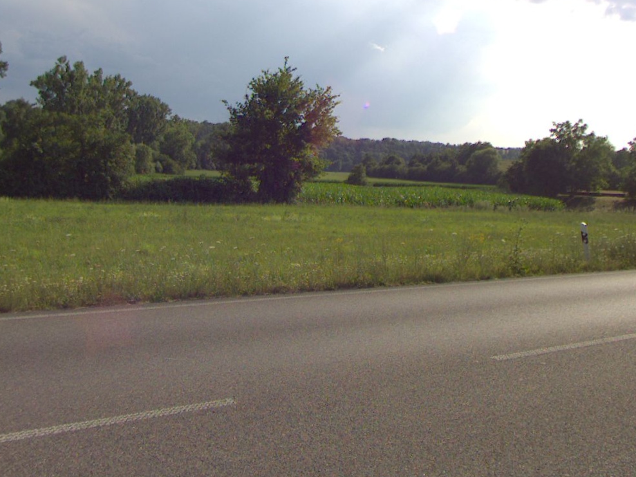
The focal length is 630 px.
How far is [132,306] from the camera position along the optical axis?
7.85 meters

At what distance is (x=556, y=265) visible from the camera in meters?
14.6

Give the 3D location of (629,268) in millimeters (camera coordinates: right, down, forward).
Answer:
(6722, 601, 14632)

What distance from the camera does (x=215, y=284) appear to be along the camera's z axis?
958 centimetres

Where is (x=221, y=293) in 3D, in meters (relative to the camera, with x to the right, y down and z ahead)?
(-1.40, 0.75, 9.04)

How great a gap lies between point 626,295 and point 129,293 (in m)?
7.70

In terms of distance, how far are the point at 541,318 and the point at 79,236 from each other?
9812mm

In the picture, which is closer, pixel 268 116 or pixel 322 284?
pixel 322 284

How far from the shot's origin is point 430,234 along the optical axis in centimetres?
1834

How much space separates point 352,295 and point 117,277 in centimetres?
343

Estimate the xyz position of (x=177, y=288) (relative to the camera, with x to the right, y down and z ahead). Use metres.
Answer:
(-2.06, 0.70, 9.09)

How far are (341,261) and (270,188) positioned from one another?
31.1 meters

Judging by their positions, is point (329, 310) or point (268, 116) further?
point (268, 116)

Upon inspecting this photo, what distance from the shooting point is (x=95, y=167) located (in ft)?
123

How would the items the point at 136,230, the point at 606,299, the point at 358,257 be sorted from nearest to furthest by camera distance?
the point at 606,299, the point at 358,257, the point at 136,230

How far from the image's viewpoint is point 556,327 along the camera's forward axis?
25.4 feet

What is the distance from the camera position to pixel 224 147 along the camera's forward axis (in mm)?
42323

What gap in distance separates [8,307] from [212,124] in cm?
3623

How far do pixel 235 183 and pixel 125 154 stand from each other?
726 centimetres

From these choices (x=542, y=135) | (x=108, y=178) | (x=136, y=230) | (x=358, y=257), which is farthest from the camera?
(x=542, y=135)

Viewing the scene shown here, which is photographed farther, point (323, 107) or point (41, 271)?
point (323, 107)

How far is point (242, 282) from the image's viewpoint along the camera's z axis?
32.1 ft

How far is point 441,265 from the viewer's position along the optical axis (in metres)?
12.2
